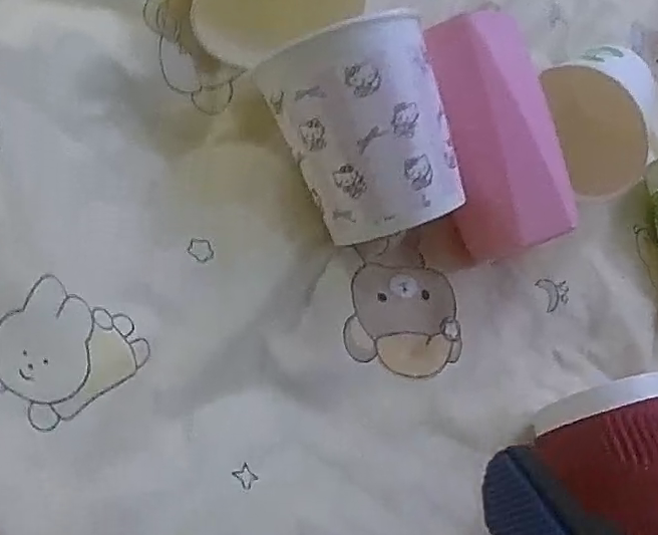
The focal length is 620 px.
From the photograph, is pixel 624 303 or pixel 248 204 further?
pixel 624 303

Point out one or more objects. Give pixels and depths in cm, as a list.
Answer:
- kitten-print cup (362, 127): 20.2 cm
- pink cup (501, 139): 23.5 cm
- white cup (598, 119): 26.7 cm
- red cup (631, 500): 18.6 cm
- cream cartoon bedspread (114, 188): 20.8 cm

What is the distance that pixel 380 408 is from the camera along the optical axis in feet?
0.735

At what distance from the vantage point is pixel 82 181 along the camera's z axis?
198 mm

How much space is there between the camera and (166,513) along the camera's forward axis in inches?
6.50

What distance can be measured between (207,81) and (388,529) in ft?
0.610

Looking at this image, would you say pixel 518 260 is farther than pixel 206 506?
Yes

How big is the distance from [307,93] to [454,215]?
3.46 inches

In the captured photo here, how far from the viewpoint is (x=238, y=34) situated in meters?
0.238

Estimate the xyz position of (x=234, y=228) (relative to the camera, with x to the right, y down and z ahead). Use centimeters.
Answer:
(-3.5, -1.5, 22.7)

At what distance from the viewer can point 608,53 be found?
29.0 cm

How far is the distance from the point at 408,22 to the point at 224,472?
6.43 inches

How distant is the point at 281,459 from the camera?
7.90 inches

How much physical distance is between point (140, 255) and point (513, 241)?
142 millimetres

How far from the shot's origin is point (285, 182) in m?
0.240

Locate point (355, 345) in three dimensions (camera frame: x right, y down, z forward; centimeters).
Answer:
(1.0, 2.9, 23.0)

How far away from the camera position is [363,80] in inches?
7.80

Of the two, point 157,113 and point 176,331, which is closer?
point 176,331
